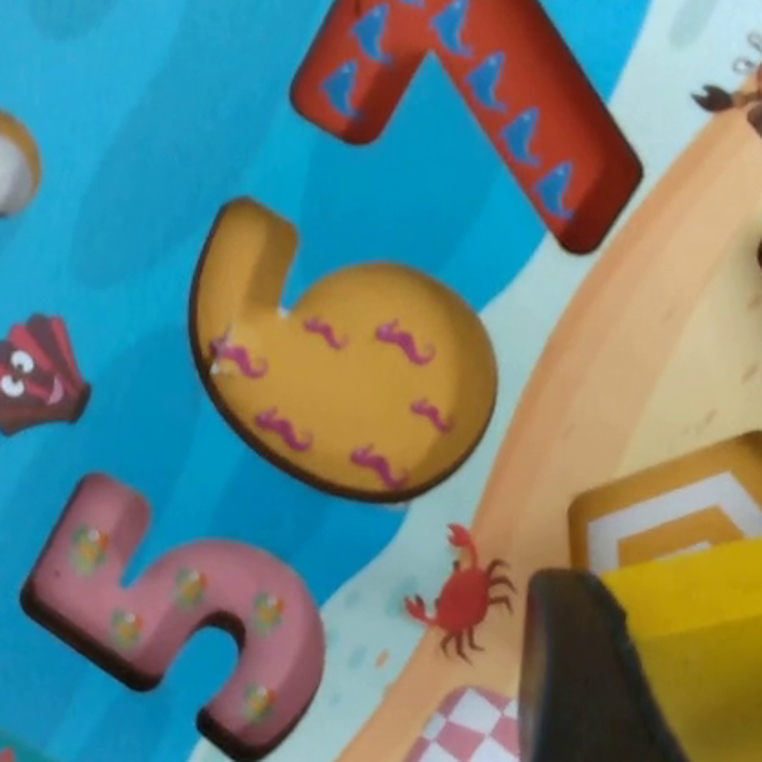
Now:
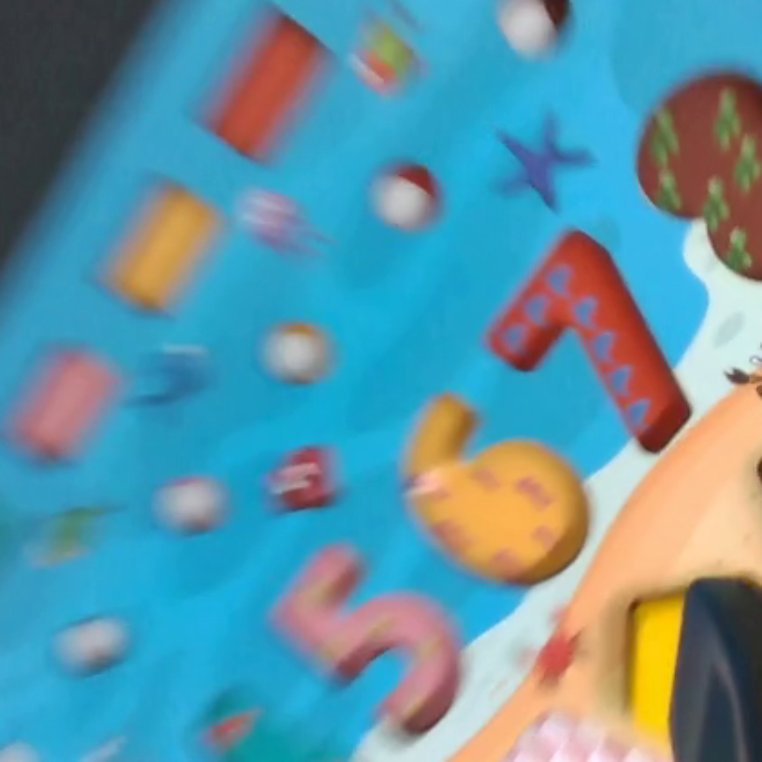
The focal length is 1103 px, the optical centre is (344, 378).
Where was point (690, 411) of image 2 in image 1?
[640, 172]
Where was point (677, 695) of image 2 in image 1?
on the gripper
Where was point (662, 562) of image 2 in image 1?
[619, 431]
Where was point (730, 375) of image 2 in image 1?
[701, 98]
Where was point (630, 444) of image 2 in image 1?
[546, 243]
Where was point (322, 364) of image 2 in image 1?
[28, 178]
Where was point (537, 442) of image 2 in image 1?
[396, 262]
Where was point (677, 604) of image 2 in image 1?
[647, 499]
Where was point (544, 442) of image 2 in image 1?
[408, 261]
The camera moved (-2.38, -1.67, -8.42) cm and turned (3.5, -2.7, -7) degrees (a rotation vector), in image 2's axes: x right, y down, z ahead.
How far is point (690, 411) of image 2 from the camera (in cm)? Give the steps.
Match in image 1: (640, 172)
Lens distortion: small
With the camera's turn undone = (640, 172) rotated by (-3.5, 2.7, 7) degrees = (713, 279)
Disparity in y = 279 - 411 = -132 px
Pixels from centre = 279 - 378 = -99 px
Depth = (focal length * move down - pixels from centre * move ahead) / disparity = (1103 * (-1.67) - (-99) * (-8.42)) / (-132) = (-1842.01 - 833.58) / (-132) = -2675.59 / (-132) = 20.3 cm
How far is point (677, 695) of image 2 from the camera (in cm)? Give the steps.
Match in image 1: it moves with the camera, so can't triangulate
Depth ≈ 11.7 cm
